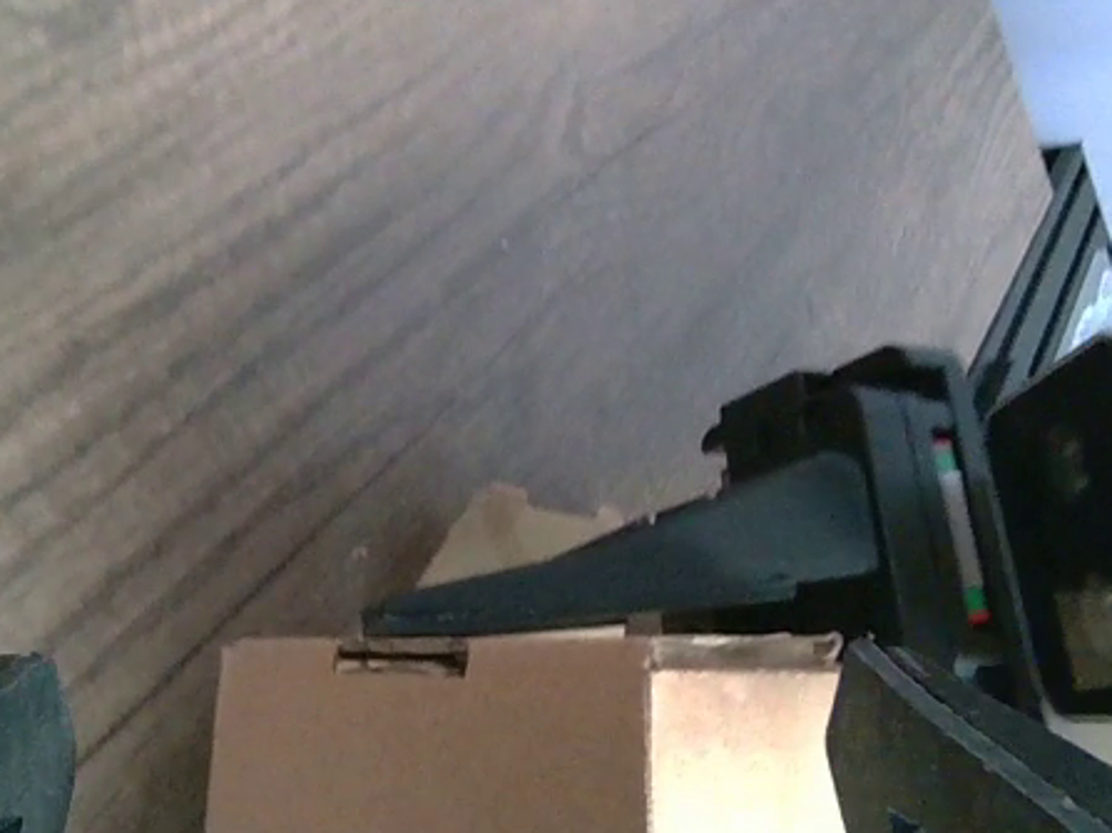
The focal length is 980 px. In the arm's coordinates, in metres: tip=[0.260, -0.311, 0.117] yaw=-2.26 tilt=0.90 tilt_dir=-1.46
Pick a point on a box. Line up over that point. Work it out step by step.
Box: pixel (521, 786)
Spot straight below the gripper: (61, 622)
Gap right in the image ≈ 0.027 m
Gap up in the image ≈ -0.015 m
Image right, in the arm's axes = (cos(yaw), sin(yaw)) = (cos(-2.26), sin(-2.26)) = (-0.636, -0.772)
Image up, in the arm's axes = (-sin(yaw), cos(yaw)) = (0.772, -0.636)
Move = gap right × image right + gap up × image up = 0.027 × (-0.636, -0.772) + (-0.015) × (0.772, -0.636) = (-0.029, -0.011) m
New position = tip + move = (0.260, -0.311) + (-0.029, -0.011) = (0.231, -0.322) m
Distance to move = √((-0.029)² + (-0.011)²) = 0.031 m
Lined up before moving (within 0.02 m)? 0.031 ≥ 0.02, so no
